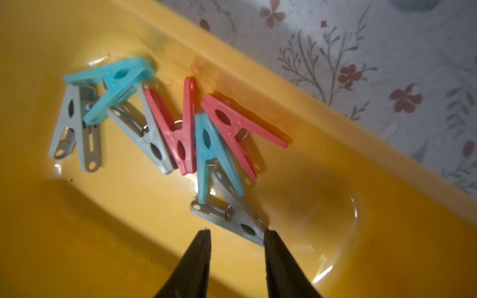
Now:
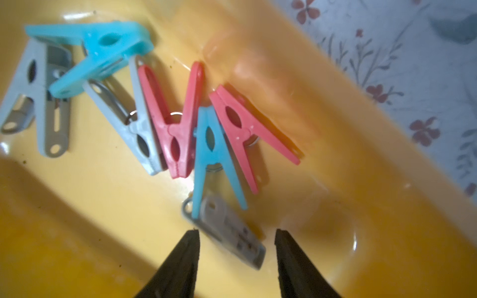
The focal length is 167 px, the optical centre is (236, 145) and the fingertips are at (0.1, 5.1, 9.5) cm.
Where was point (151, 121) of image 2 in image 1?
[159, 130]
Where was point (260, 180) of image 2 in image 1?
[258, 167]
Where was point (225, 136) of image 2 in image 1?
[219, 134]
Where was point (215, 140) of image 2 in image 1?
[210, 139]
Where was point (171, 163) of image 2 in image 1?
[179, 162]
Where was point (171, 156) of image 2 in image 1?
[179, 156]
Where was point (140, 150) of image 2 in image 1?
[154, 155]
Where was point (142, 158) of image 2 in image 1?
[156, 161]
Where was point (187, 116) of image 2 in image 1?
[187, 121]
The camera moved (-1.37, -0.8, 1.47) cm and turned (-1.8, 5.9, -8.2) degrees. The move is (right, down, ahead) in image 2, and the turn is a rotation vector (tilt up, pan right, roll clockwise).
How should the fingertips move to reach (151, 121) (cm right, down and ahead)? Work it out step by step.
In image 1: (159, 130)
Lens distortion: small
With the camera's turn undone = (159, 130) rotated by (1.8, -5.9, 8.2) degrees = (140, 111)
Parallax in x = 140 − 151 = -11 px
Pixels from centre = 140 − 236 = -96 px
Depth = (focal length × move right − pixels from centre × move ahead) ÷ parallax = (167 × (-1.37) − (-96) × 1.47) ÷ (-11) = (-228.79 − (-141.12)) ÷ (-11) = -87.67 ÷ (-11) = 8.0 cm
Right of the camera = (x − centre x) × depth ÷ focal length = (151 − 236) × 8.0 ÷ 167 = -4.1 cm
Down from the camera = (y − centre y) × depth ÷ focal length = (121 − 145) × 8.0 ÷ 167 = -1.1 cm
Offset = (right, down, depth) − fingertips = (-4.1, -1.1, 8.0) − (0.1, 5.1, 9.5) = (-4.2, -6.2, -1.5) cm
Between the fingers? no
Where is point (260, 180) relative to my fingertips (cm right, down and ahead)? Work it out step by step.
In image 1: (258, 167)
Lens distortion: small
With the camera's turn undone = (258, 167) rotated by (1.8, -5.9, 8.2) degrees = (238, 163)
Parallax in x = 238 − 260 = -22 px
Pixels from centre = 238 − 236 = 2 px
Depth = (focal length × move right − pixels from centre × move ahead) ÷ parallax = (167 × (-1.37) − 2 × 1.47) ÷ (-22) = (-228.79 − 2.94) ÷ (-22) = -231.73 ÷ (-22) = 10.5 cm
Right of the camera ≈ 1.5 cm
Down from the camera ≈ 2.0 cm
Offset = (right, down, depth) − fingertips = (1.5, 2.0, 10.5) − (0.1, 5.1, 9.5) = (1.4, -3.1, 1.0) cm
Between the fingers? no
